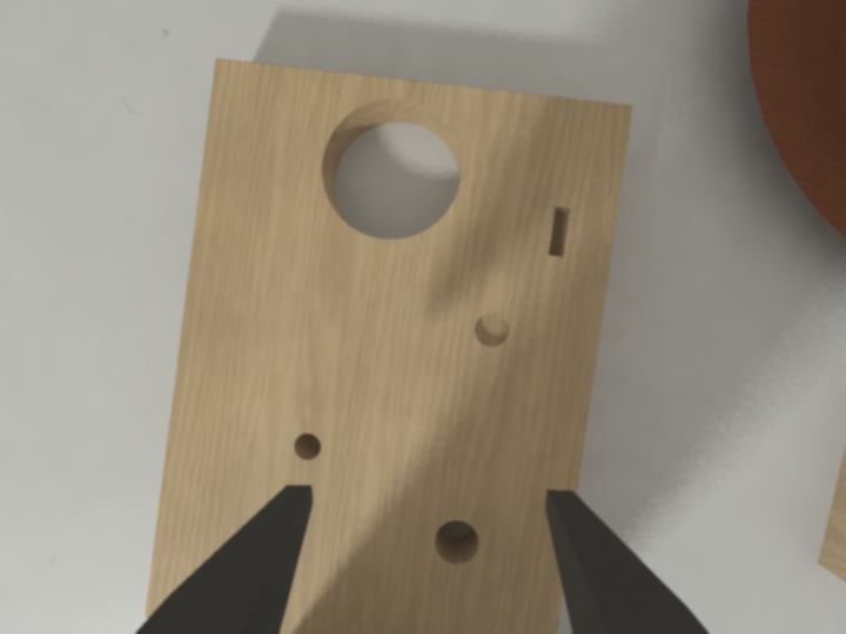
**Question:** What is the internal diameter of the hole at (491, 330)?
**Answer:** 1.2 cm

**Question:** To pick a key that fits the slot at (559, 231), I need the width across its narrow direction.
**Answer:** 0.5 cm

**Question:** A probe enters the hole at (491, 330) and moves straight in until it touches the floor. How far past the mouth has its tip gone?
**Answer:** 0.3 cm

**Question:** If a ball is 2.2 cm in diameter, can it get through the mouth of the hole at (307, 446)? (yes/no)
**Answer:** no

